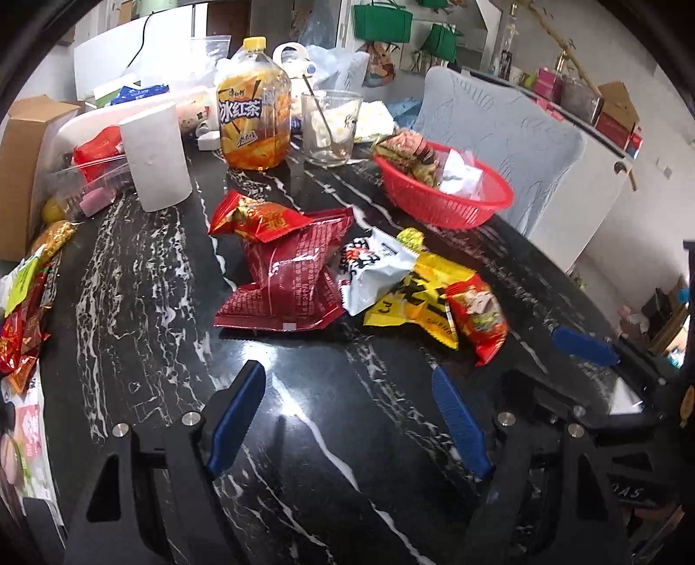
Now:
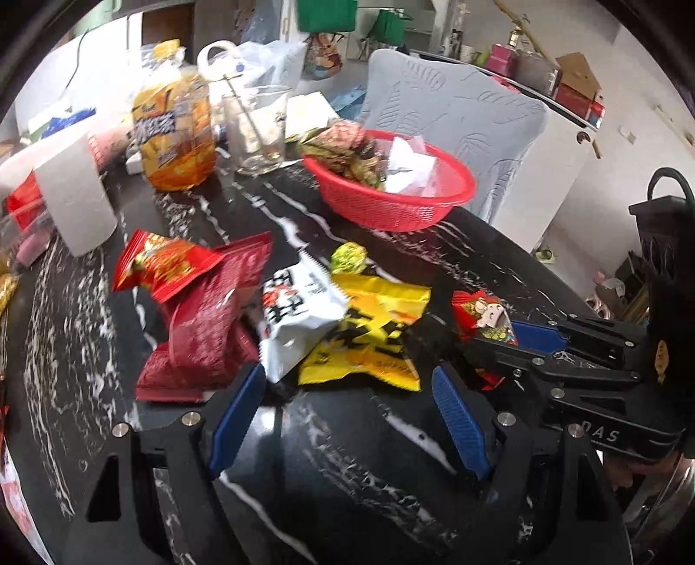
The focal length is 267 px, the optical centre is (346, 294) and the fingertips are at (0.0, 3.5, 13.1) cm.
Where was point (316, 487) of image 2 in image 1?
[368, 415]
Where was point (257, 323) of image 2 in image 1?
[335, 276]
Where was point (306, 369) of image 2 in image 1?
[371, 314]
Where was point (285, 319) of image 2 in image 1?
[367, 266]
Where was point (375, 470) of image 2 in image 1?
[419, 407]
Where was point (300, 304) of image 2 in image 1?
[377, 260]
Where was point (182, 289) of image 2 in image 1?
[281, 236]
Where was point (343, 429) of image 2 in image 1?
[396, 368]
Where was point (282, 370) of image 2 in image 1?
[357, 308]
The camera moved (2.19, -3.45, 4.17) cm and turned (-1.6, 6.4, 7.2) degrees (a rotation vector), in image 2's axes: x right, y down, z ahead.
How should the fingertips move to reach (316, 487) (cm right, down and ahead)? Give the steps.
In image 1: (368, 415)
Lens distortion: too large to triangulate
Depth ≈ 11.6 cm
Right of the camera ≈ -1.6 cm
Down from the camera ≈ 10.4 cm
Offset = (right, down, depth) − fingertips = (-1.6, 10.4, 11.6) − (0.0, 3.5, 13.1) = (-1.6, 6.9, -1.5) cm
Would the fingertips close on that exact spot? no
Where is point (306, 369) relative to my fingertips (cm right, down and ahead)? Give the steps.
In image 1: (371, 314)
Lens distortion: small
With the camera's turn undone = (371, 314) rotated by (1.6, -6.4, -7.2) degrees = (343, 305)
Shift in y = 305 − 369 = -64 px
Pixels from centre = 305 − 294 = 11 px
Depth = (focal length × move down − pixels from centre × move ahead) ÷ shift = (267 × (-3.45) − 11 × 4.17) ÷ (-64) = (-921.15 − 45.87) ÷ (-64) = -967.02 ÷ (-64) = 15.1 cm
Right of the camera ≈ -2.4 cm
Down from the camera ≈ 4.4 cm
Offset = (right, down, depth) − fingertips = (-2.4, 4.4, 15.1) − (0.0, 3.5, 13.1) = (-2.4, 0.9, 2.0) cm
Would the fingertips close on that exact spot? no
